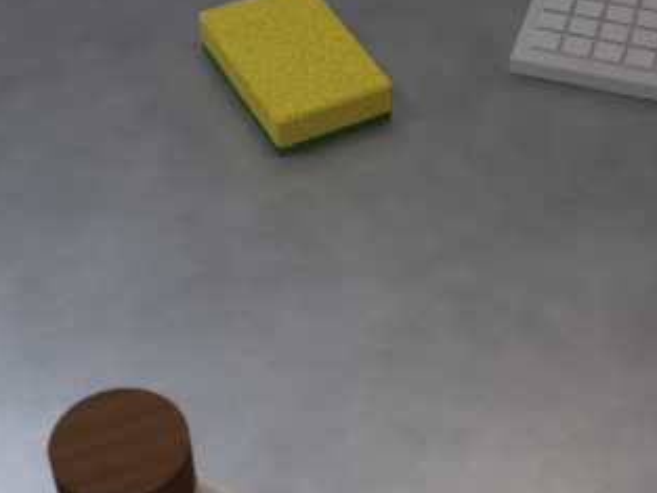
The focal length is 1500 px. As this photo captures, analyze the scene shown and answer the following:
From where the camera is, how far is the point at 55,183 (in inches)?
32.76

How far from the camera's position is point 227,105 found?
34.45 inches

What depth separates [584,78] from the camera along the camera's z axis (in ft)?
2.871

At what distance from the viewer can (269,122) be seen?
2.743 ft
